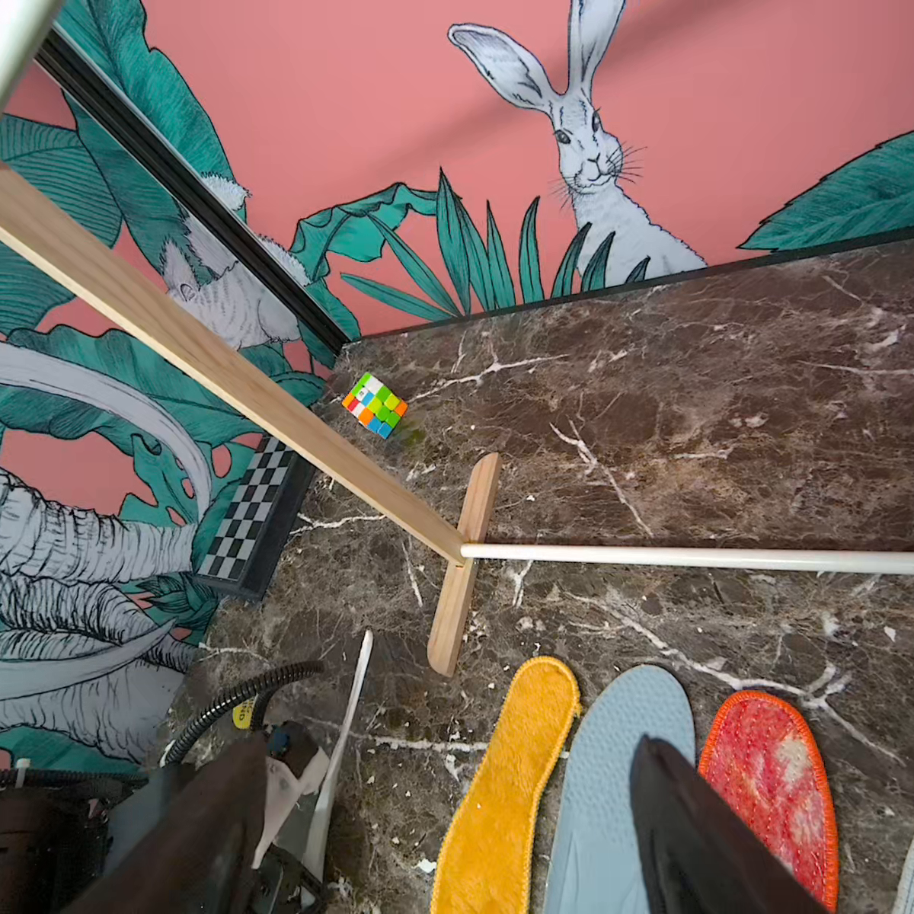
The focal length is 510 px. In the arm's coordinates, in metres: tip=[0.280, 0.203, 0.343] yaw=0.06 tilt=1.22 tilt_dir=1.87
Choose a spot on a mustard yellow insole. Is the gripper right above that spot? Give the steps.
Mustard yellow insole: pixel (482, 877)
Spot straight below the gripper: (740, 870)
Offset right in the picture ≈ -0.176 m
Offset up in the picture ≈ 0.001 m
Picture right, in the arm's axes = (cos(yaw), sin(yaw)) = (cos(0.06), sin(0.06)) = (0.998, 0.060)
Picture up, in the arm's axes = (-sin(yaw), cos(yaw)) = (-0.060, 0.998)
Move = offset right · picture right + offset up · picture up = -0.176 · (0.998, 0.060) + 0.001 · (-0.060, 0.998) = (-0.176, -0.010) m
Target = tip + move = (0.280, 0.203) + (-0.176, -0.010) = (0.104, 0.193) m
Distance to move = √((-0.176)² + (-0.010)²) = 0.176 m
Lined up (within 0.02 m)? 0.176 ≥ 0.02, so no
